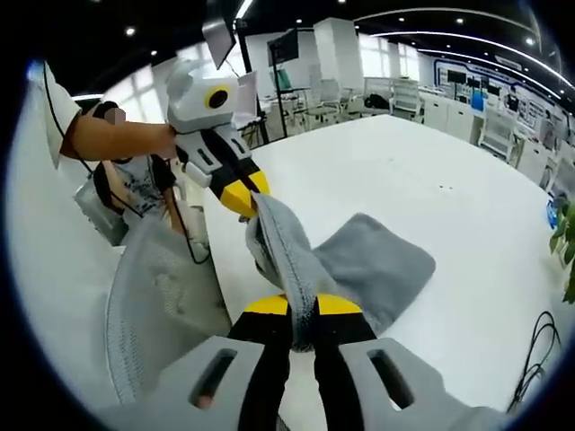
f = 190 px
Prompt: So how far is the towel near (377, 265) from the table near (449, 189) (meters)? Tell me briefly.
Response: Measured point to point, the towel near (377, 265) and the table near (449, 189) are 0.365 m apart.

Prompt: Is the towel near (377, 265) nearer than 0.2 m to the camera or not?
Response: no

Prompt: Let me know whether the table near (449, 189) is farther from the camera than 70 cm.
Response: no

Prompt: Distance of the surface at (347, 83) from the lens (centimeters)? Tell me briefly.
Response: From the viewpoint of this photo, the surface at (347, 83) is 366.2 cm away.

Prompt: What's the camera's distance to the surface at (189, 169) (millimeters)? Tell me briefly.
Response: The estimated depth of the surface at (189, 169) from the camera is 172 mm.

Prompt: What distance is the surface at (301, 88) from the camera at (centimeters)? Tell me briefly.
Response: Seen from the camera, the surface at (301, 88) lies at a depth of 174.1 cm.

